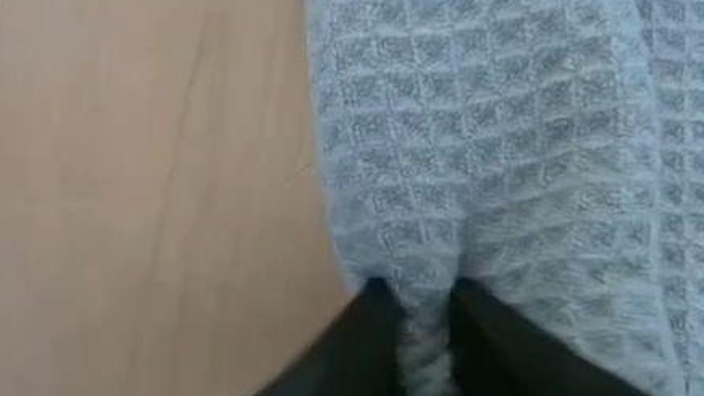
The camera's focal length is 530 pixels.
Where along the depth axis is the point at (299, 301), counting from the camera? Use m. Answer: 0.109
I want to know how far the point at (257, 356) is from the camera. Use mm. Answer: 109
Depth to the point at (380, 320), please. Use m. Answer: 0.086
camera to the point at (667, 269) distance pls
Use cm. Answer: 10.9
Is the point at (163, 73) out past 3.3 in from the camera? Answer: Yes
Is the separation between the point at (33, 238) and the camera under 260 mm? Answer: Yes
